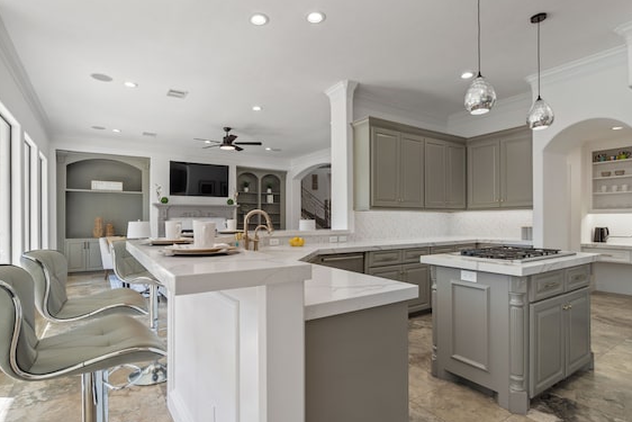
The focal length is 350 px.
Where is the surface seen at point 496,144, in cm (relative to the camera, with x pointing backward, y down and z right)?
(-489, -92, 252)

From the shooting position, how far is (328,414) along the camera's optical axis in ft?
3.67

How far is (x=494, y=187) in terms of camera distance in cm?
492

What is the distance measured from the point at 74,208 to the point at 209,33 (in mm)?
6527

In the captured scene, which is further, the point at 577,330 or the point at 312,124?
the point at 312,124

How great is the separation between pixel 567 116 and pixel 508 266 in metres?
2.82

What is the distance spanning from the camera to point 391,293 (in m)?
1.24

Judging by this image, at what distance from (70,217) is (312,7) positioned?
24.6 ft

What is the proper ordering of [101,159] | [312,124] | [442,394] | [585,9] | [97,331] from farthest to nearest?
[101,159] → [312,124] → [585,9] → [442,394] → [97,331]

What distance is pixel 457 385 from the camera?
240cm

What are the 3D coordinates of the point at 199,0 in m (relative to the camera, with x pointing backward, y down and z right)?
(-2.67, -1.61, -0.90)

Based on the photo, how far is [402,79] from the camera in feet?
13.8

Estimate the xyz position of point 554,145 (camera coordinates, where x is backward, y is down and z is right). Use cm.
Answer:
(-411, -76, 279)

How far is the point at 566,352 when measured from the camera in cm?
235

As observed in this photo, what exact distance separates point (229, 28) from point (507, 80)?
3309 mm

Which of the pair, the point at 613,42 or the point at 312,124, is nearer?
the point at 613,42

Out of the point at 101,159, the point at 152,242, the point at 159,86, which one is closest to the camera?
the point at 152,242

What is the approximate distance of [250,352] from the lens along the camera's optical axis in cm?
104

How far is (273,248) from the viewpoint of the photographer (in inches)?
141

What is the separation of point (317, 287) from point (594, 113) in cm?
396

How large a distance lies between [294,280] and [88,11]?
310cm

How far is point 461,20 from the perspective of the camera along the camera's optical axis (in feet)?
9.82

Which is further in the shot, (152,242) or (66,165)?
(66,165)
